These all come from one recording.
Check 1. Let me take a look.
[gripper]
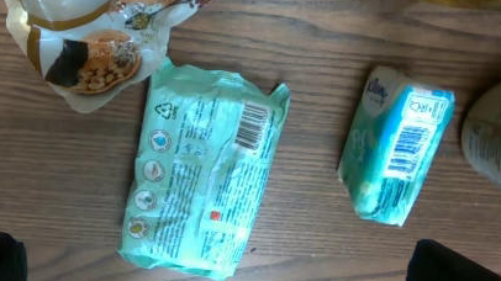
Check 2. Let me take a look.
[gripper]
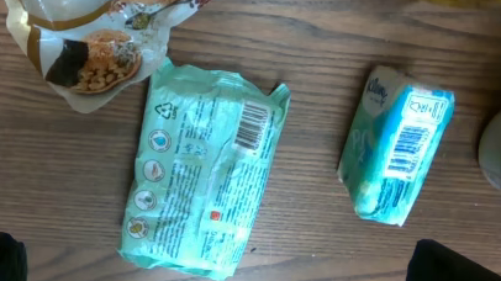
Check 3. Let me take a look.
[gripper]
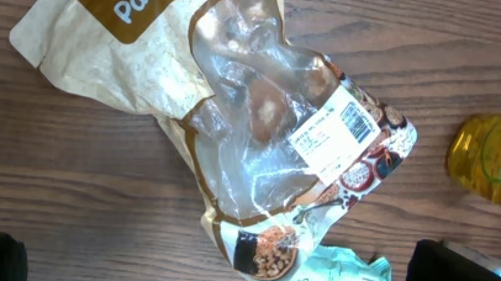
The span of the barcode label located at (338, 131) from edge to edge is 5 cm.
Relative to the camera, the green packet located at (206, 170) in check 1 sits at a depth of 23 cm.
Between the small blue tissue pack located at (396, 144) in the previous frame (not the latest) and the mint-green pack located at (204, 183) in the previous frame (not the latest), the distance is 10 cm.
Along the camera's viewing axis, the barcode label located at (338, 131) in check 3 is 23 cm out.
